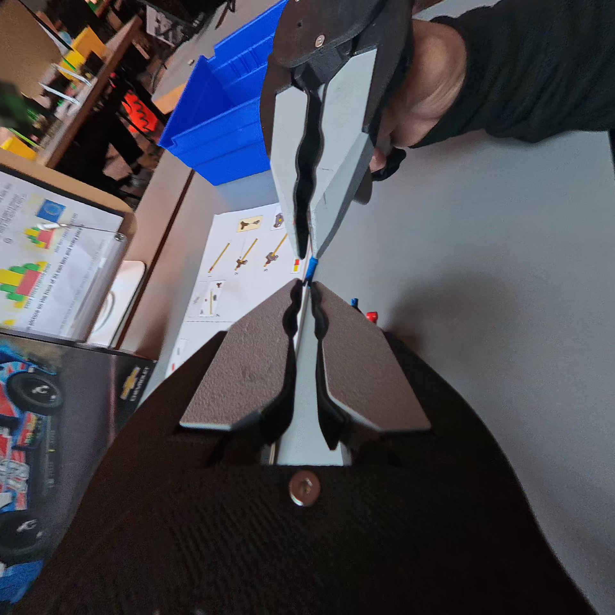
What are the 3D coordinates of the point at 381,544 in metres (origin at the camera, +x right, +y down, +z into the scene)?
(0.012, 0.040, 0.043)

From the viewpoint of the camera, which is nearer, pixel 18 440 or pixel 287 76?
pixel 287 76

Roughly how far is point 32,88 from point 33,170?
154.7cm

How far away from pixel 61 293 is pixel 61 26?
14.811ft

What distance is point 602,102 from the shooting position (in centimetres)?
19.7

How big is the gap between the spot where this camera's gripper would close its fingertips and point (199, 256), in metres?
0.322

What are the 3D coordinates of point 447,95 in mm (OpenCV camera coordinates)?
(96, -146, 177)

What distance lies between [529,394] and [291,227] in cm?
19.5

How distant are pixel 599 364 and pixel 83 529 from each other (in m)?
0.260

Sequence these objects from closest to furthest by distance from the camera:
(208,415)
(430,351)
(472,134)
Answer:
1. (208,415)
2. (430,351)
3. (472,134)

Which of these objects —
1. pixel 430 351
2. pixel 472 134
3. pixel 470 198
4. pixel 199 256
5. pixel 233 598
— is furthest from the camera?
pixel 199 256

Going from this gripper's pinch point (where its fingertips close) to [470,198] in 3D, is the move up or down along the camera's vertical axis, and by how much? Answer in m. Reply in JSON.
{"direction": "up", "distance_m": 0.089}

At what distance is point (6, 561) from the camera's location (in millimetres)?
266

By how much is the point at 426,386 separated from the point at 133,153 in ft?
9.083

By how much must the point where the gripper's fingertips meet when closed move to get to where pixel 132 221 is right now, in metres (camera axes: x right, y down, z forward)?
(-0.295, -0.130, 0.284)

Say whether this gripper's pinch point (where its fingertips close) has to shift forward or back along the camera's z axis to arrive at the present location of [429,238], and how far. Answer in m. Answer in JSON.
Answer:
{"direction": "forward", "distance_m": 0.098}

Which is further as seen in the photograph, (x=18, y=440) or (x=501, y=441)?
(x=18, y=440)

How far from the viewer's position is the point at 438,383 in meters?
0.076

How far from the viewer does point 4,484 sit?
0.258 meters

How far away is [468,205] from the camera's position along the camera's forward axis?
0.244 meters

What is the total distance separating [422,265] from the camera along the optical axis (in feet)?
0.800

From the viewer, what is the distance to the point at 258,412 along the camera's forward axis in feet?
0.221

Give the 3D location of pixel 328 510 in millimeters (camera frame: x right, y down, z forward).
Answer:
(4, 37, 47)

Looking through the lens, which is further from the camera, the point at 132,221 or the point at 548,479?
the point at 132,221

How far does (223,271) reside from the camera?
1.209 ft

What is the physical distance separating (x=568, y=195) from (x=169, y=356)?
1.507 ft

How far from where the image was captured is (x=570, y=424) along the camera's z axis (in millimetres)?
164
